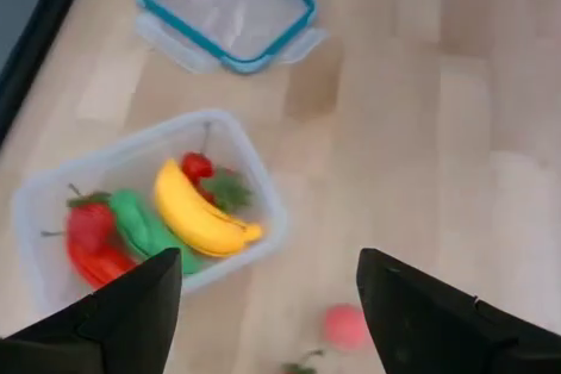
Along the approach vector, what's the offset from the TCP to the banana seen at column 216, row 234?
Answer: Around 15.5 centimeters.
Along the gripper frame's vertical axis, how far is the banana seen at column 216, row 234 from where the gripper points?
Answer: 6.4 centimeters down.
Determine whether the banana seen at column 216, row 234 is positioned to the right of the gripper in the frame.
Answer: No.
